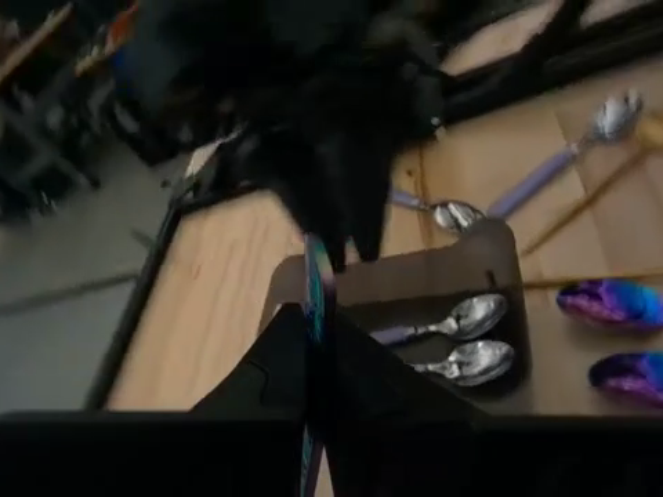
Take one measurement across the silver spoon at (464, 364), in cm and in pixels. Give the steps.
Real span: about 3.0 cm
Endpoints: (458, 347), (473, 386)
Span in the image = sqrt((473 - 458)^2 + (386 - 347)^2) = 42 px
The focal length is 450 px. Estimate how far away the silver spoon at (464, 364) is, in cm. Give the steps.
Distance from the camera = focal length * real span / span in the image = 450 * 3.0 / 42 = 32.1 cm
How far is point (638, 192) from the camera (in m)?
0.354
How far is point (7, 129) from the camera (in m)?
3.383
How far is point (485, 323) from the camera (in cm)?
33.4
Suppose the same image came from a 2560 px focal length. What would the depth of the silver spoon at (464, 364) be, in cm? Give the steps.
Distance from the camera = focal length * real span / span in the image = 2560 * 3.0 / 42 = 182.9 cm
